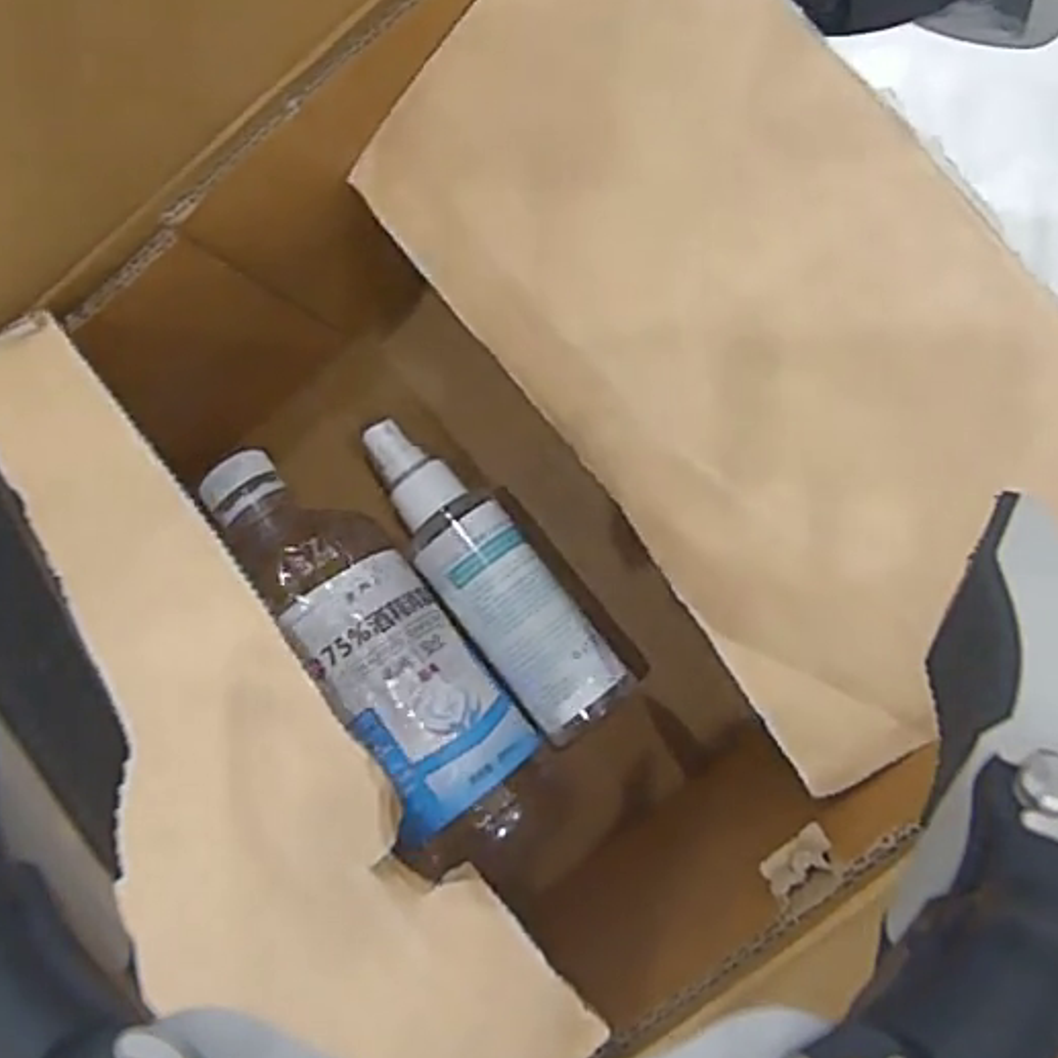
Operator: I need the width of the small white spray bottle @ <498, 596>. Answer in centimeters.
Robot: approximately 4.0 cm
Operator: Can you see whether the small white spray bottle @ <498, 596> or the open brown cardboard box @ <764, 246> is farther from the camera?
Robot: the small white spray bottle
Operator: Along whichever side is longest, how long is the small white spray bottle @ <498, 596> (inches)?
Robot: approximately 5.5 in
